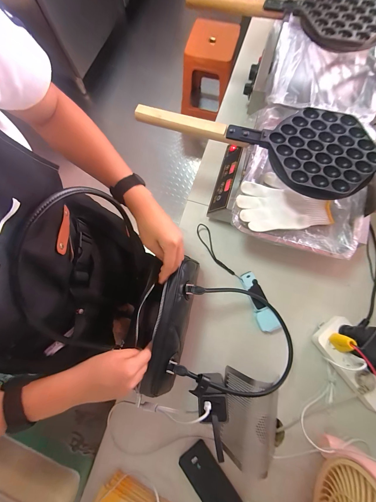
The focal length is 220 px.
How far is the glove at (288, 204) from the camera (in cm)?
48.7
